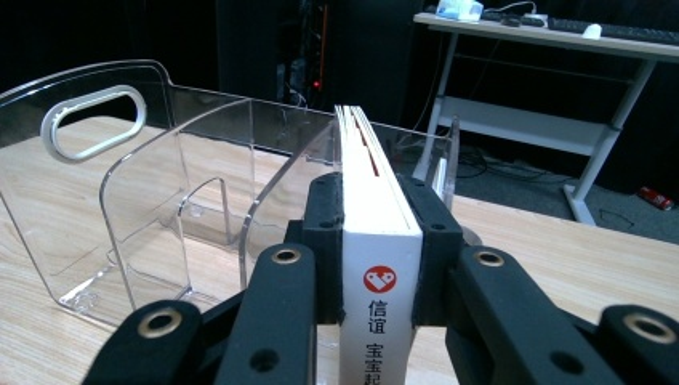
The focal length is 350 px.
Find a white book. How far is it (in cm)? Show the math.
Location: (383, 235)
Endpoints: (343, 245), (420, 244)
Span in pixels = √((420 − 343)² + (245 − 244)²) = 77 px
Actual span ≈ 1.7 cm
Distance from the camera = focal length × actual span / span in pixels = 350 × 1.7 / 77 = 7.7 cm
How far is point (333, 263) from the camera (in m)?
0.08
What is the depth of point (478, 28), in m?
1.16
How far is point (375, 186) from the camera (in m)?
0.09
